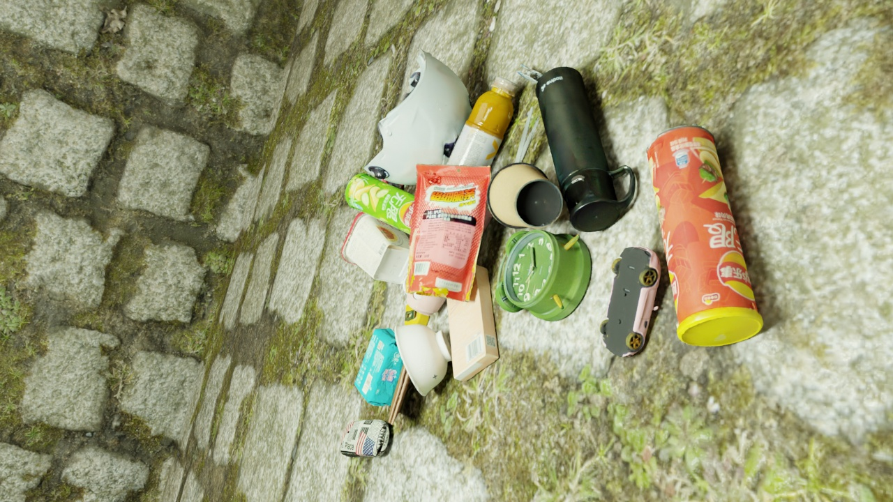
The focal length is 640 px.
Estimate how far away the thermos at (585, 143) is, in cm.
83.1
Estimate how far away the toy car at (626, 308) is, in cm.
69.5
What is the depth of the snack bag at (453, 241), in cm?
96.8
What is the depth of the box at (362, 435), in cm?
114.4
